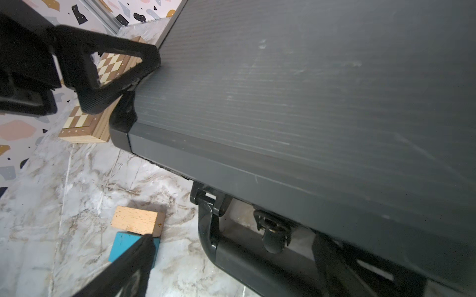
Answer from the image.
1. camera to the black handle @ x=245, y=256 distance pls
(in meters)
approximately 0.142 meters
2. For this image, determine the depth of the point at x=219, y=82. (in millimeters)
approximately 116 millimeters
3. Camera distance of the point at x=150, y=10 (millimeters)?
approximately 486 millimeters
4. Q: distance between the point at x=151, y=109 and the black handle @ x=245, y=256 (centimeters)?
approximately 13.8 centimeters
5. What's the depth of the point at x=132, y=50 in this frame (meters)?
approximately 0.147 meters
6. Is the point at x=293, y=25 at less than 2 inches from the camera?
nope
